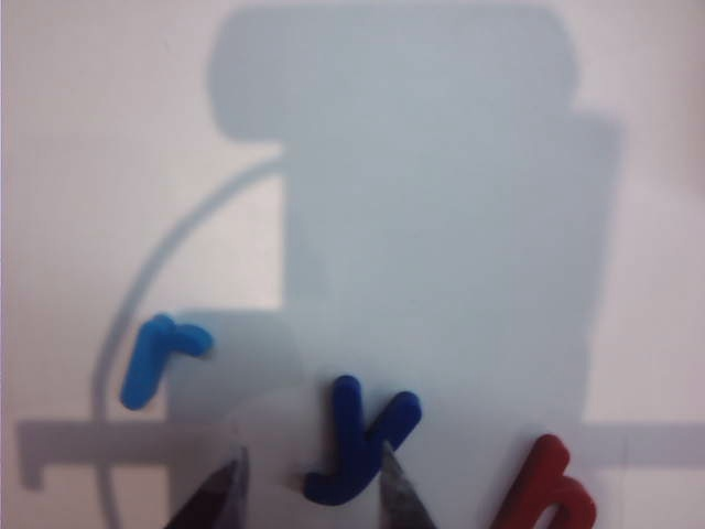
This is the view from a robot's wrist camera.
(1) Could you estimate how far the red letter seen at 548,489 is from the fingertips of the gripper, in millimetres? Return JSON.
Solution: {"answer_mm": 65}
